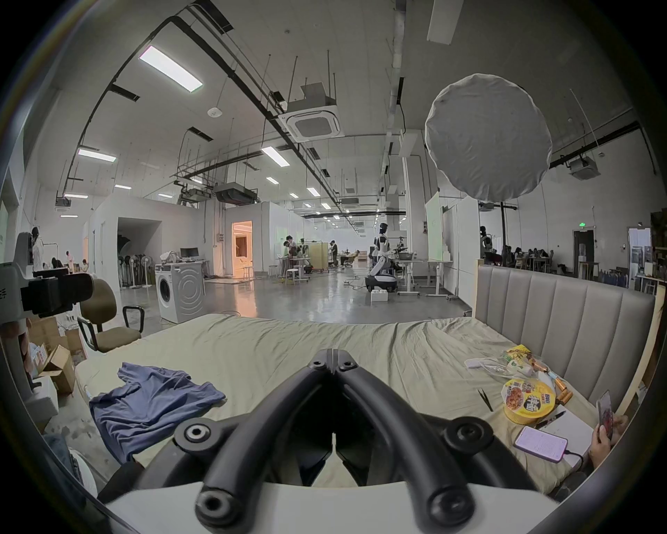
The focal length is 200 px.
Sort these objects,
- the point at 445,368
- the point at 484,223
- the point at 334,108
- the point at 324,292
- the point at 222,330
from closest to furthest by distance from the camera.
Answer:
1. the point at 445,368
2. the point at 222,330
3. the point at 334,108
4. the point at 324,292
5. the point at 484,223

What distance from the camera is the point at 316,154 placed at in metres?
7.236

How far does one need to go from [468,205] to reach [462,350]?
8.865ft

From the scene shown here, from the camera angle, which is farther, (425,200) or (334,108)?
(425,200)

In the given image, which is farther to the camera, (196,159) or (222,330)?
(196,159)

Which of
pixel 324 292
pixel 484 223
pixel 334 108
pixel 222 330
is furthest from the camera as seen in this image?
pixel 484 223

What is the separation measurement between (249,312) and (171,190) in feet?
23.271

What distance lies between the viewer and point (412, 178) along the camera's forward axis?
18.779 ft

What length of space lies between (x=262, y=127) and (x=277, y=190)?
3.034 meters

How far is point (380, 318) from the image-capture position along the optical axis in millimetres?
2668

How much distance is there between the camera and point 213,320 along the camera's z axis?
1.196 meters

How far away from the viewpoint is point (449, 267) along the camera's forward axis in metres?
3.696

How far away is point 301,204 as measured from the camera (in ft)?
26.246

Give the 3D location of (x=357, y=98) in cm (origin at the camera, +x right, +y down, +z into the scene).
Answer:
(64.8, -462.9, 411.8)

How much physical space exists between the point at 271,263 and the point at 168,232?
430.0 centimetres

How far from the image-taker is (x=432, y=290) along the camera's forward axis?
162.55 inches

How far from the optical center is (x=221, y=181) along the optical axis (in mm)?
6993

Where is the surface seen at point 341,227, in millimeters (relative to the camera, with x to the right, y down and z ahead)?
(311, -1640, 8001)

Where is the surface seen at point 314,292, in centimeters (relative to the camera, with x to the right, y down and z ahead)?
(-46.1, 60.8, 460.5)

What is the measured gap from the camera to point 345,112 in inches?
187.83

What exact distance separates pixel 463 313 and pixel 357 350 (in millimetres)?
2445

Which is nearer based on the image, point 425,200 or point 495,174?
point 495,174

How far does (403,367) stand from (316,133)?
156.73 inches
